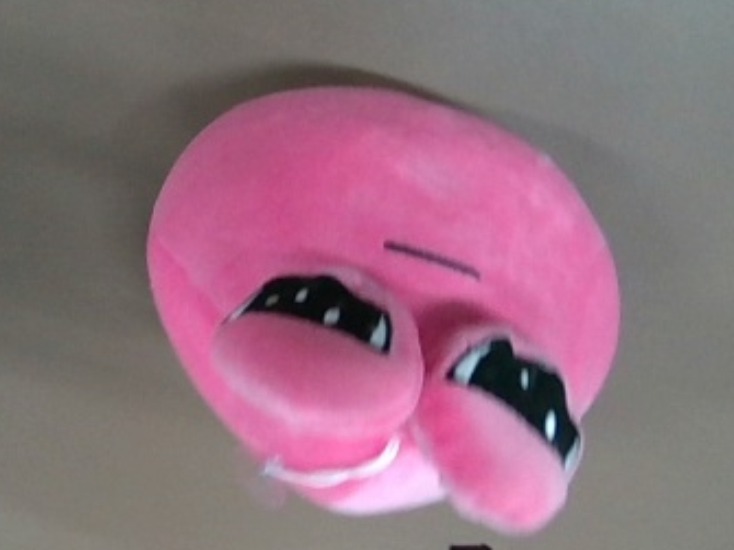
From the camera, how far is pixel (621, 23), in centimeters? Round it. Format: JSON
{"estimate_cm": 37}
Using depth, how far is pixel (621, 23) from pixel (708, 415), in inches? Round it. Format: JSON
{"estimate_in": 8}
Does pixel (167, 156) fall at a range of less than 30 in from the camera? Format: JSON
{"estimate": true}
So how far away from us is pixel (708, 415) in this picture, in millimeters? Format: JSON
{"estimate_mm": 450}
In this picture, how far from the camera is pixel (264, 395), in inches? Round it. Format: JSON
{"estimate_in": 9}
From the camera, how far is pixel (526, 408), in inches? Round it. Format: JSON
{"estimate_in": 10}
